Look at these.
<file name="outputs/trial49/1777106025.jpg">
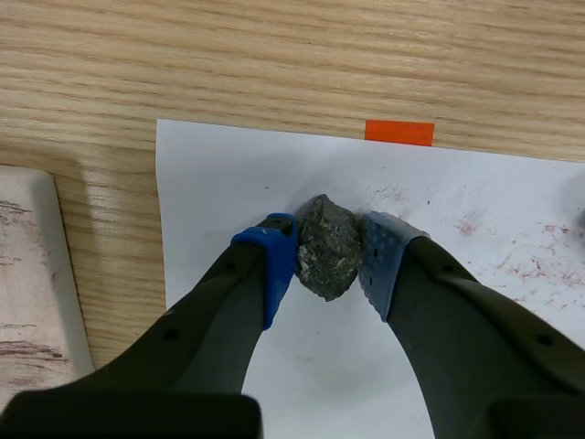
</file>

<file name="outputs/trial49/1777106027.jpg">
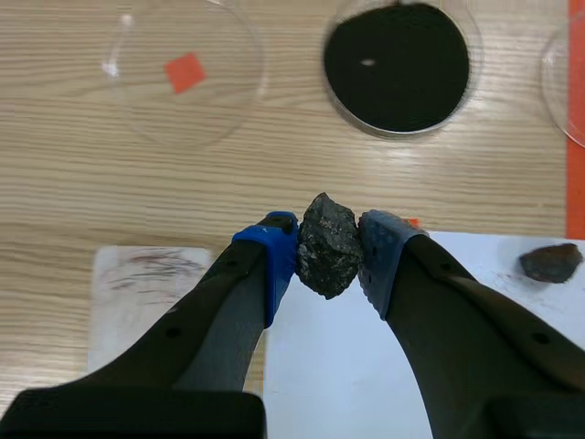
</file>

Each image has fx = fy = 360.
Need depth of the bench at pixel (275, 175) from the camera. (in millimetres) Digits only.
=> 210
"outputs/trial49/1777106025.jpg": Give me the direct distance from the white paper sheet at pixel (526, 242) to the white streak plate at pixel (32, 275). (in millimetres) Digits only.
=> 165
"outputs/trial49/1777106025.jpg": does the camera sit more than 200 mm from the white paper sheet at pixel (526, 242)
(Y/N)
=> N
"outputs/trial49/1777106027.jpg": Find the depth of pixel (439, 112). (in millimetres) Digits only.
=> 207
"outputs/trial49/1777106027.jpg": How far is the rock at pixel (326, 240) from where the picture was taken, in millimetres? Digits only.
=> 121
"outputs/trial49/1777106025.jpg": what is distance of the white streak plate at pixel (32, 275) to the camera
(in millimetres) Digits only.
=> 115
